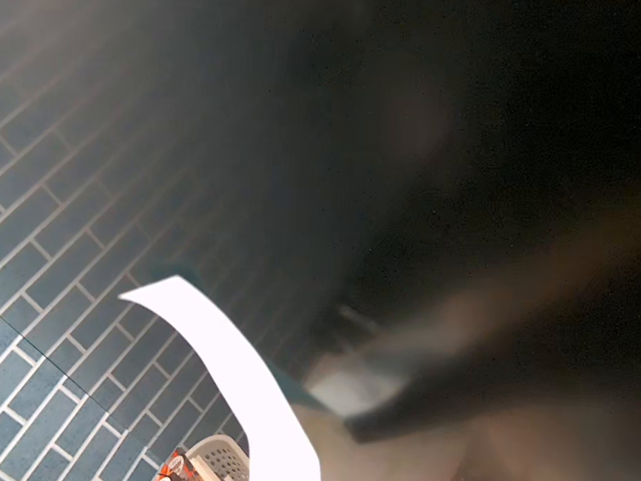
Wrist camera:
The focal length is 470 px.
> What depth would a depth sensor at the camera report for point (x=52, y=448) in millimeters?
582 mm.
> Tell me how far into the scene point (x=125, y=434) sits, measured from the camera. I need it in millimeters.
659 mm.
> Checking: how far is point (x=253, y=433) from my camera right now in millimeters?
79 mm.
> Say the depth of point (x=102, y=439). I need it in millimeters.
633 mm.
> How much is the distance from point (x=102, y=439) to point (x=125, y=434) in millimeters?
37 mm.
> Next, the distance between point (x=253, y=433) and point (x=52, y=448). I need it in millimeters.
664 mm.
